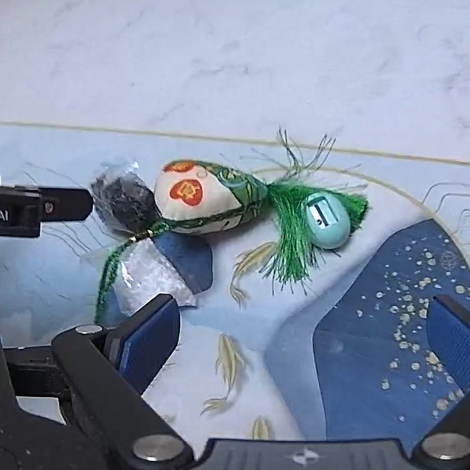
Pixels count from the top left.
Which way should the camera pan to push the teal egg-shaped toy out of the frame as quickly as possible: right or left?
left
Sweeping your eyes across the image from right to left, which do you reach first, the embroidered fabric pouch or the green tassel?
the green tassel
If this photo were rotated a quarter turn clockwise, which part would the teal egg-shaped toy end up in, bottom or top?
bottom
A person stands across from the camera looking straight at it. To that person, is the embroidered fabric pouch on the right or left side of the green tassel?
right
